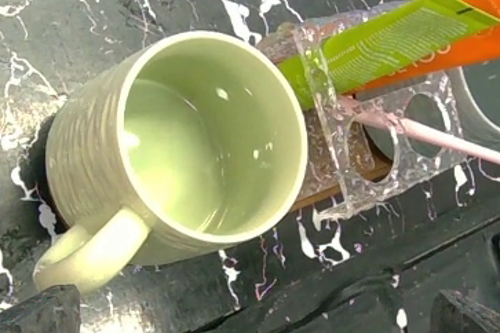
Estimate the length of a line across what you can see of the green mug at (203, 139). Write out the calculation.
Physical span ≈ 12.2 cm
Endpoints: (50, 189), (299, 109)
Span in the image = √((299 - 50)² + (189 - 109)²) = 262 px
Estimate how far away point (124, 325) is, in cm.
33.8
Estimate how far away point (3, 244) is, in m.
0.306
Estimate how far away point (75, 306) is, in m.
0.147
